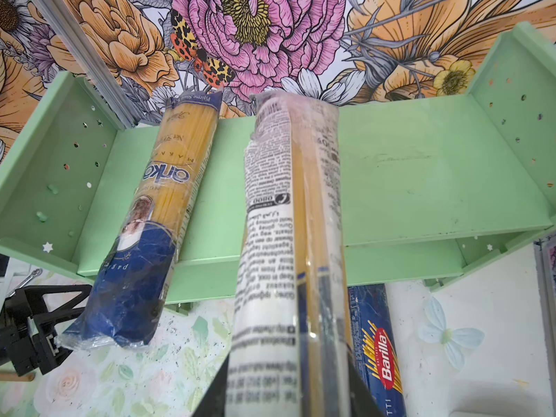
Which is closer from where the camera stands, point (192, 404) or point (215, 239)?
point (215, 239)

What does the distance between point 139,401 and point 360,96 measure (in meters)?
0.67

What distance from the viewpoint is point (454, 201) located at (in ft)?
0.79

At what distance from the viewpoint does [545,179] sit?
235mm

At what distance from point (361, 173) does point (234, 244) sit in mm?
163

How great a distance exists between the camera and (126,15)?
0.54 m

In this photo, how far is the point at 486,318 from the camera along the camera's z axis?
423mm

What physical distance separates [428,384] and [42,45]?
1.05 meters

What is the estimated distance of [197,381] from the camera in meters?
0.42

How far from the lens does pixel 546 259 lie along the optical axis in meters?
0.51

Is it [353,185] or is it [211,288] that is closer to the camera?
[353,185]

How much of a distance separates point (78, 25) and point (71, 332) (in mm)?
734

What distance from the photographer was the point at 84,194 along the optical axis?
0.902ft

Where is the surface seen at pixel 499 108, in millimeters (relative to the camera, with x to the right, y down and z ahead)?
(272, -115, 284)

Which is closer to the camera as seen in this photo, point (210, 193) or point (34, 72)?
point (210, 193)

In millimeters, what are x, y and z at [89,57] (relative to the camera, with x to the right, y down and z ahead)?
(-499, -374, 663)

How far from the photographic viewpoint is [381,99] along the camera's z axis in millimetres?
454
